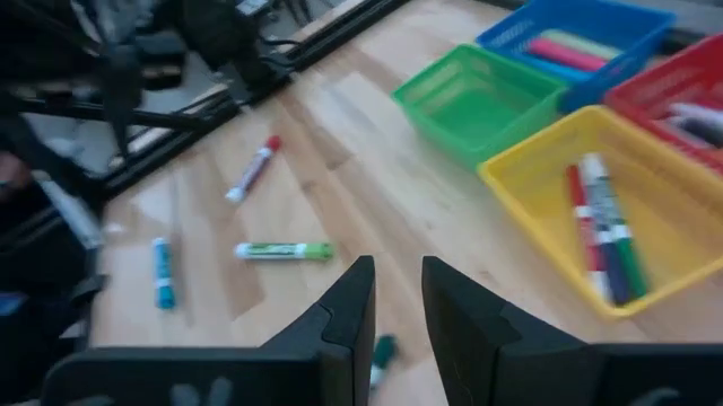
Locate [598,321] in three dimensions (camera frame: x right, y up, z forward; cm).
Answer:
(16.9, -8.4, 26.0)

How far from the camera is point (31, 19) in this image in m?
0.23

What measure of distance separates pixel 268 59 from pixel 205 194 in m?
0.28

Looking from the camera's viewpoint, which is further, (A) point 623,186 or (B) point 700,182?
(A) point 623,186

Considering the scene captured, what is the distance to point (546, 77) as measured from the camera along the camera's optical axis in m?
0.35

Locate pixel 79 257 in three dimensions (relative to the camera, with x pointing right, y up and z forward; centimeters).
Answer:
(-53.4, -9.9, 68.4)

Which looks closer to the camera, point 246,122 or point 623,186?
point 623,186

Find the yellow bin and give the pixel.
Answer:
(633, 179)

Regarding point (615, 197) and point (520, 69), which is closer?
point (615, 197)

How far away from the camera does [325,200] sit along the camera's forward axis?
1.461ft

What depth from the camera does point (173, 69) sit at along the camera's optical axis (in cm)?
30.0

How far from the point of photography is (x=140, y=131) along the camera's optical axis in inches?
28.90

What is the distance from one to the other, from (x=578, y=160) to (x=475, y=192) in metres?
0.10

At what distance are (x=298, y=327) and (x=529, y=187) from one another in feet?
1.04

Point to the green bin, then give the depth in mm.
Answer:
[480, 102], 442 mm

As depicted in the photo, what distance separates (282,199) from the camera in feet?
1.56

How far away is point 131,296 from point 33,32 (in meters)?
0.34

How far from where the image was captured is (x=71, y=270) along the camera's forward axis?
688 millimetres

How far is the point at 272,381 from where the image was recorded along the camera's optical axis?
36 millimetres
